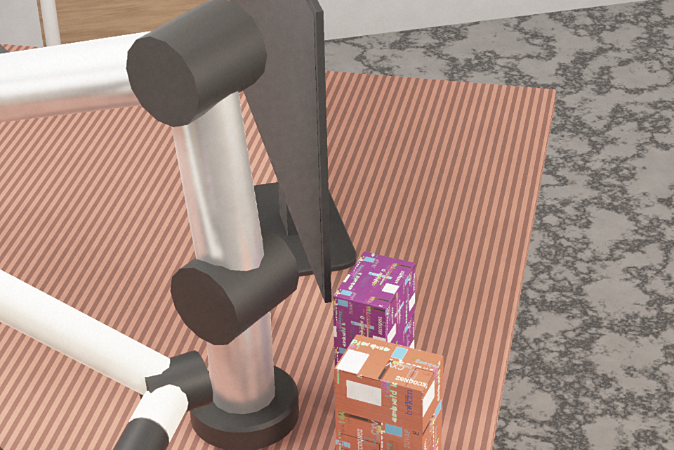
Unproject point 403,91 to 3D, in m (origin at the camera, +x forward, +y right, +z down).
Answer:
(2.300, 0.104, -0.209)

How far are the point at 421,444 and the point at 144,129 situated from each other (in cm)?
89.3

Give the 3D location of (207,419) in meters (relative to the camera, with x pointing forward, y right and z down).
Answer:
(1.619, -0.143, 0.214)

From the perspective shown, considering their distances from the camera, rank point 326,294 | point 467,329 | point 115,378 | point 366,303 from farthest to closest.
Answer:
1. point 467,329
2. point 326,294
3. point 366,303
4. point 115,378

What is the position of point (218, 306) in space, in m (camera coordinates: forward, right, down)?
(1.519, -0.122, 0.084)

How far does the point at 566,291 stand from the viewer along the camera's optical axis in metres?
3.203

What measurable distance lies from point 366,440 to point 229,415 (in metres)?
0.181

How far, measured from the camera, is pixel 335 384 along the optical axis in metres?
1.500

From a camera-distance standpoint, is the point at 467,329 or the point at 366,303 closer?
the point at 366,303

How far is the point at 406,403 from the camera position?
4.836 feet

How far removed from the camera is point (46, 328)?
56.36 inches

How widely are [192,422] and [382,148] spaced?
65.1 cm

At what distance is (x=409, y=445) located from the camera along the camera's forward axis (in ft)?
4.932

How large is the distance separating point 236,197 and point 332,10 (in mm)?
2757

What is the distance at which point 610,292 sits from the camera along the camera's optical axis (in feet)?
10.484

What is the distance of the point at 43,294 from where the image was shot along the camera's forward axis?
4.733 ft

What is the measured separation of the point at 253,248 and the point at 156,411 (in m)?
0.201

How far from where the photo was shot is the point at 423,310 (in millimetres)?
1832

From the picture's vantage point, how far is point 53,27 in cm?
279.9

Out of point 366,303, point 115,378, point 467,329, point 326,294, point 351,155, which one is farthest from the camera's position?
point 351,155

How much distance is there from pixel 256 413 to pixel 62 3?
1.394 metres

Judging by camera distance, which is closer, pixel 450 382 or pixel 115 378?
pixel 115 378
